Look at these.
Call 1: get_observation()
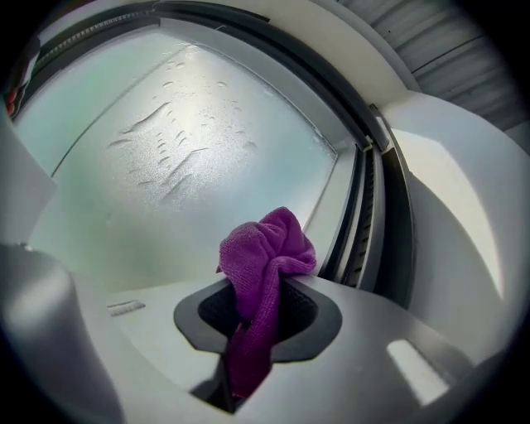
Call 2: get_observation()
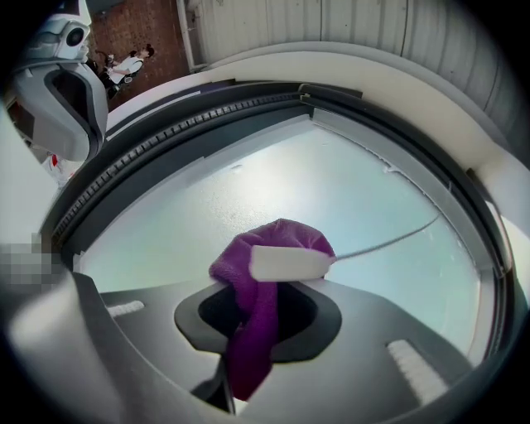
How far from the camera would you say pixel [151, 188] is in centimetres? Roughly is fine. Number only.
19
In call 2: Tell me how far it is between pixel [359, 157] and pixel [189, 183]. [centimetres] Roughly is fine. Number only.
37
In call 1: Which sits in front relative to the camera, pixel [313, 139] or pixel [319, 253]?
pixel [319, 253]
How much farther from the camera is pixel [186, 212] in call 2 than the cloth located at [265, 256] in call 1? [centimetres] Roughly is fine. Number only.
9
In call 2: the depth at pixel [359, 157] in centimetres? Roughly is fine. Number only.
24
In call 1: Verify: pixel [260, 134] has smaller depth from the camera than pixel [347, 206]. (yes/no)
no
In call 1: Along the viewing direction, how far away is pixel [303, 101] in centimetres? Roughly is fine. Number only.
20
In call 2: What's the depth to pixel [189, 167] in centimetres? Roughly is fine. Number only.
22
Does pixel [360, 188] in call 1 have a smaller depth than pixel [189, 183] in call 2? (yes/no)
yes
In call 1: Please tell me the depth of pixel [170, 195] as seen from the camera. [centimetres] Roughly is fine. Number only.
11
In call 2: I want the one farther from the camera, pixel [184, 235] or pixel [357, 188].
pixel [357, 188]
